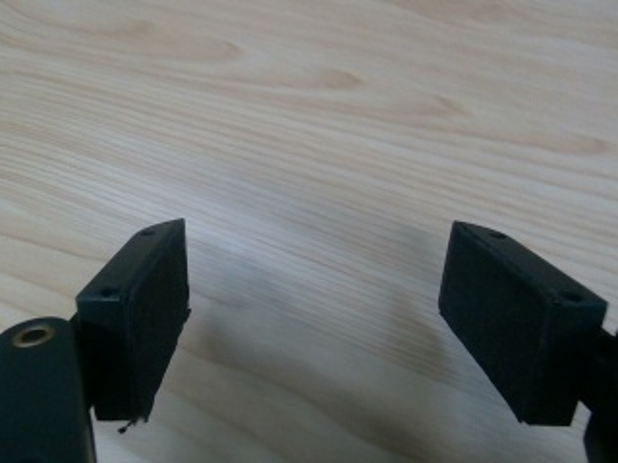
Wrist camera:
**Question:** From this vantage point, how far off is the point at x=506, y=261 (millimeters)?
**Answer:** Somewhere near 79 millimeters.

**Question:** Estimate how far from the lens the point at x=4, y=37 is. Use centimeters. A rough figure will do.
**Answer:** Roughly 17 centimeters.

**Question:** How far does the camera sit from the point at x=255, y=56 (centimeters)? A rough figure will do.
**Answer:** I'd say 16 centimeters.

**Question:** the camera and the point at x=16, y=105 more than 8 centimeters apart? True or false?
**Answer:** True.

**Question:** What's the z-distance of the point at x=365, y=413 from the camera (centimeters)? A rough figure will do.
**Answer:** Approximately 10 centimeters.

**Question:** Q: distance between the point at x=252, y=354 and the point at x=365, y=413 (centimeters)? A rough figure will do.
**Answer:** The distance is about 3 centimeters.

